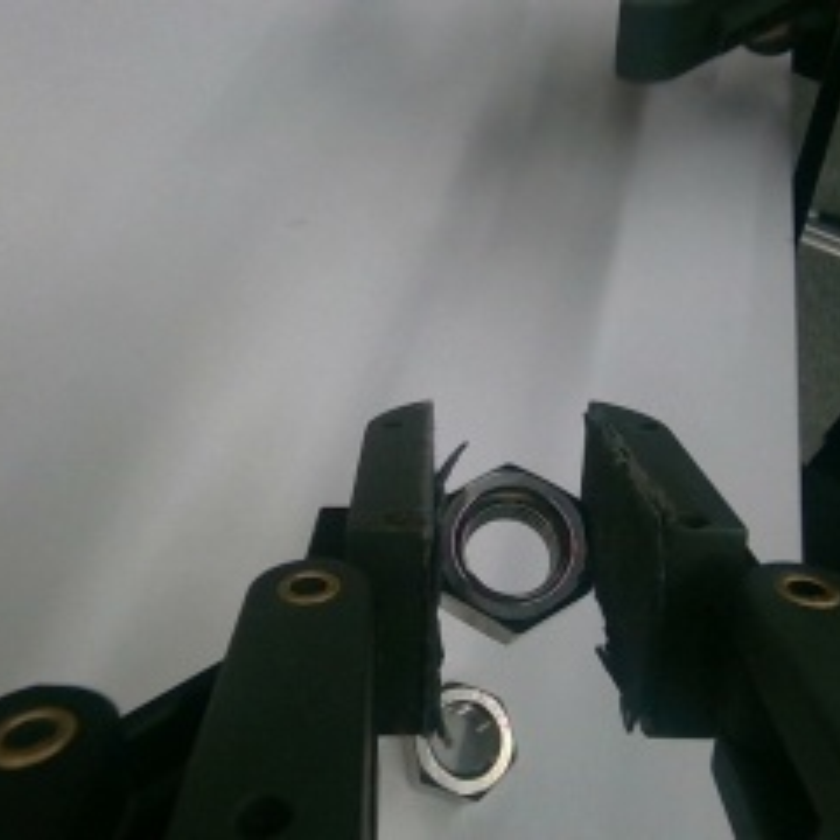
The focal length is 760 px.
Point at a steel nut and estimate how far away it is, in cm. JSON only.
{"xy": [509, 495], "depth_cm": 9.2}
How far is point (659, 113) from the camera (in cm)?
29.2
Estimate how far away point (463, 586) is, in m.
0.089
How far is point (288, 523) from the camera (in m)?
0.181
